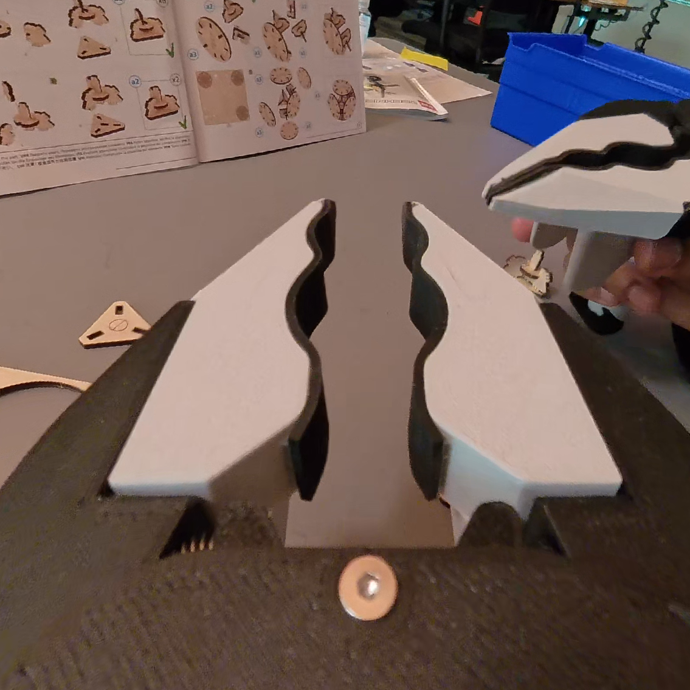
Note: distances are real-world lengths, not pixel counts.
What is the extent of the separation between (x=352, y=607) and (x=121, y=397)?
47mm

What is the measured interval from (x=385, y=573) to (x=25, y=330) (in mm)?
219

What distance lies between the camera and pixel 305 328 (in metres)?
0.105

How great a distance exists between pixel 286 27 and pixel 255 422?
38.5 cm

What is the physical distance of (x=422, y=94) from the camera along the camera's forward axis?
1.790 ft

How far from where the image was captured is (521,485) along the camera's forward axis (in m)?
0.067

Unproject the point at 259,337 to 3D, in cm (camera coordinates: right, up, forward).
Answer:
(-1.4, 0.2, 8.9)

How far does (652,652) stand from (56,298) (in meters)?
0.253

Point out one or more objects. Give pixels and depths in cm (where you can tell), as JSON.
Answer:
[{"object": "table", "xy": [234, 226], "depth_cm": 30.3}, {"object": "open instruction booklet", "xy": [77, 17], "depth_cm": 26.9}, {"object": "blue bin", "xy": [614, 87]}]

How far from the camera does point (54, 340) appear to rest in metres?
0.222

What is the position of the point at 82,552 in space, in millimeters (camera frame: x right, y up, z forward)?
(-30, -23, 64)

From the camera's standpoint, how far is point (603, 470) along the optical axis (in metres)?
0.068

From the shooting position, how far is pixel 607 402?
2.96 inches

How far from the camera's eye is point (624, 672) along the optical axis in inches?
1.95

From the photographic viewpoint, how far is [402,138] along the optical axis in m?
0.456
